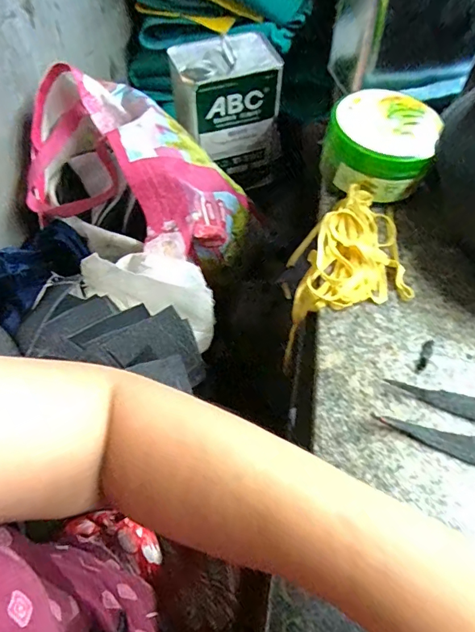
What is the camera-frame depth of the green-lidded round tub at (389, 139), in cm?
42.2
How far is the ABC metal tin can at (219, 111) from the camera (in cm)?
75.8
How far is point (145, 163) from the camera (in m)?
0.556
